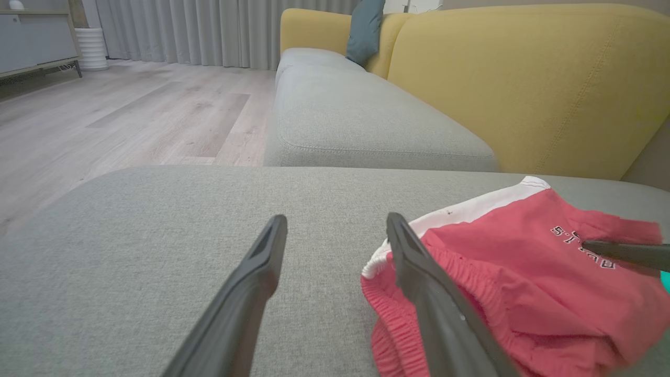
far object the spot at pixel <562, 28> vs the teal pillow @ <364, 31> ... The teal pillow @ <364, 31>
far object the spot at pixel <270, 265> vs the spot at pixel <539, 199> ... The spot at pixel <539, 199>
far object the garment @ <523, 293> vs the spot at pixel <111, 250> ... The spot at pixel <111, 250>
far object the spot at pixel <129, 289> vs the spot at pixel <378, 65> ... The spot at pixel <378, 65>
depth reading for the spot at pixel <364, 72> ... 133.1 centimeters
